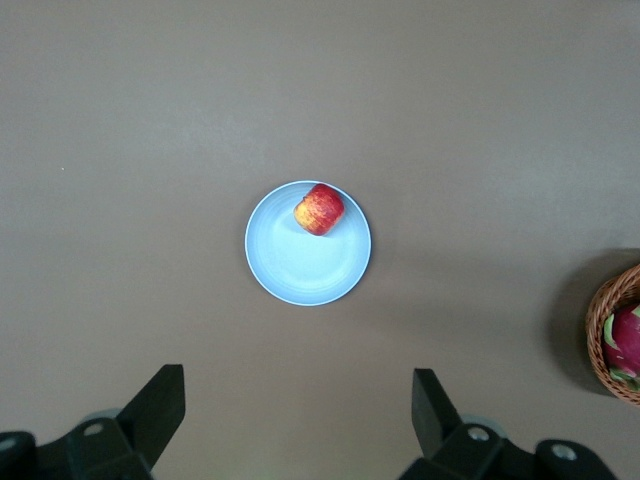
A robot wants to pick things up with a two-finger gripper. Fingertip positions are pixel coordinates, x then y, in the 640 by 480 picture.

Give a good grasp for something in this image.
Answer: [[300, 191], [340, 229]]

